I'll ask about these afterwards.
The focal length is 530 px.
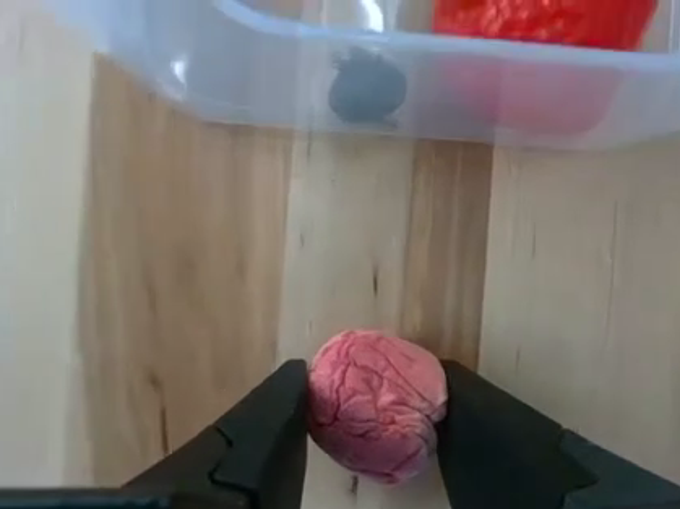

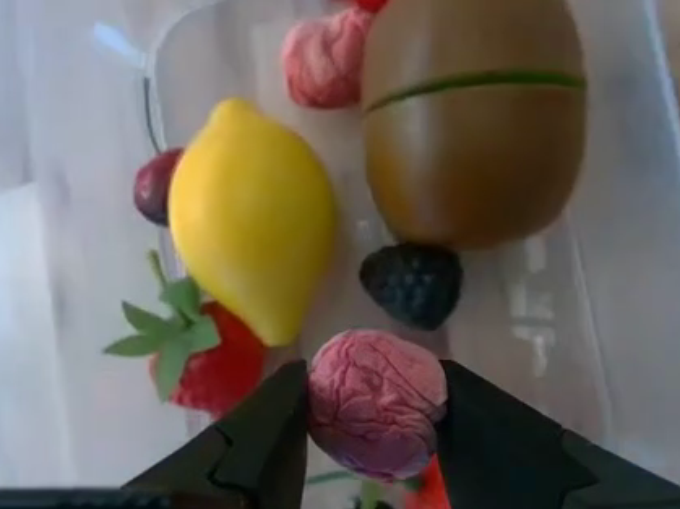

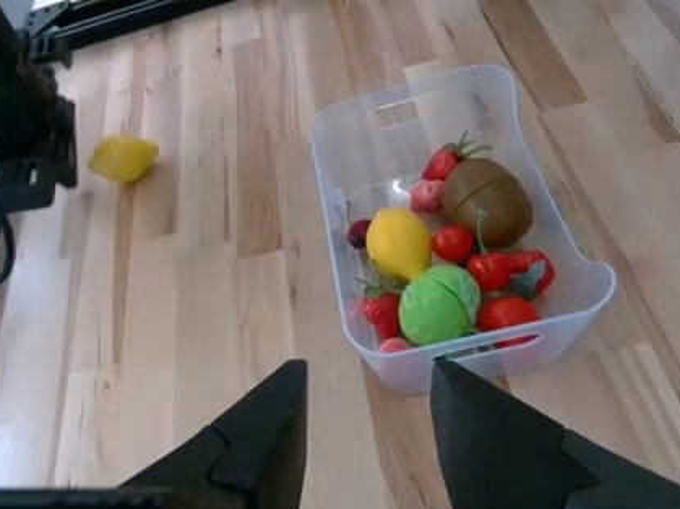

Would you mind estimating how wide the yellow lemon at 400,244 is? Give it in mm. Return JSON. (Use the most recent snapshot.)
{"estimate_mm": 43}
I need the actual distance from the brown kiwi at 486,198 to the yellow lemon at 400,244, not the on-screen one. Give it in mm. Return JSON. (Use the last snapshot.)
{"estimate_mm": 61}
